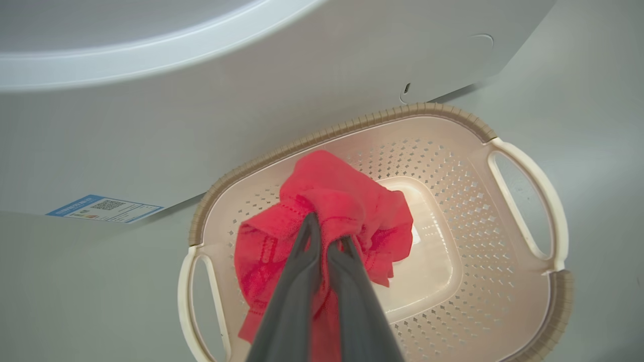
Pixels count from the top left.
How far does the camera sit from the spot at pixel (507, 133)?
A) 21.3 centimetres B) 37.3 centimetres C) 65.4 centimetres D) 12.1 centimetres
B)
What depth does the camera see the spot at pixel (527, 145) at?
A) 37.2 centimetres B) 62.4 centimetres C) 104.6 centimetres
A)
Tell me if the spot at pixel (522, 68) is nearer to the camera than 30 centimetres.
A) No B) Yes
A)
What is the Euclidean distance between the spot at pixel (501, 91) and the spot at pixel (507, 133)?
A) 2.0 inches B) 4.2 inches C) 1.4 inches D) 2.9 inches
D)
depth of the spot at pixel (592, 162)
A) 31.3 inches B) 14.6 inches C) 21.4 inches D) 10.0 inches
B)
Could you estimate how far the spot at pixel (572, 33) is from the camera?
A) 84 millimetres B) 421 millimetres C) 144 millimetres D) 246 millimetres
B)
